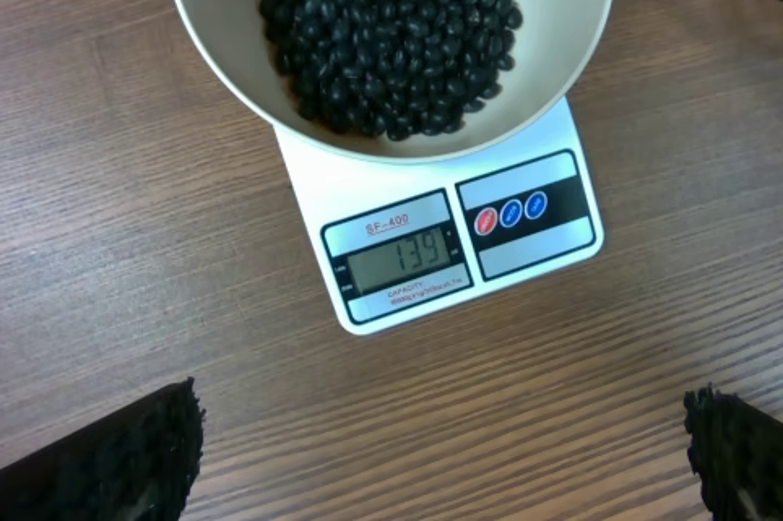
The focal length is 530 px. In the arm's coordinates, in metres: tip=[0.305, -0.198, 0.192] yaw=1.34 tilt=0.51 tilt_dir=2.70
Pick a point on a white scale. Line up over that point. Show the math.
White scale: at (546, 254)
Going straight down, the gripper lands at: (415, 306)
Error right in the picture ≈ 0.071 m
Error up in the picture ≈ 0.028 m
Picture right, in the arm's axes = (cos(yaw), sin(yaw)) = (cos(1.34), sin(1.34)) = (0.229, 0.973)
Picture up, in the arm's axes = (-sin(yaw), cos(yaw)) = (-0.973, 0.229)
Move = error right × picture right + error up × picture up = 0.071 × (0.229, 0.973) + 0.028 × (-0.973, 0.229) = (-0.011, 0.075) m
Goal = tip + move = (0.305, -0.198) + (-0.011, 0.075) = (0.294, -0.123) m
Length of the move = √((-0.011)² + 0.075²) = 0.076 m
Lined up already (within 0.02 m)? 0.076 ≥ 0.02, so no
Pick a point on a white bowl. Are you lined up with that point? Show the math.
White bowl: at (577, 34)
Going straight down, the gripper lands at: (415, 306)
Error right in the picture ≈ 0.062 m
Error up in the picture ≈ 0.118 m
Picture right, in the arm's axes = (cos(yaw), sin(yaw)) = (cos(1.34), sin(1.34)) = (0.229, 0.973)
Picture up, in the arm's axes = (-sin(yaw), cos(yaw)) = (-0.973, 0.229)
Move = error right × picture right + error up × picture up = 0.062 × (0.229, 0.973) + 0.118 × (-0.973, 0.229) = (-0.101, 0.087) m
Goal = tip + move = (0.305, -0.198) + (-0.101, 0.087) = (0.204, -0.111) m
Length of the move = √((-0.101)² + 0.087²) = 0.133 m
Lined up (within 0.02 m)? 0.133 ≥ 0.02, so no
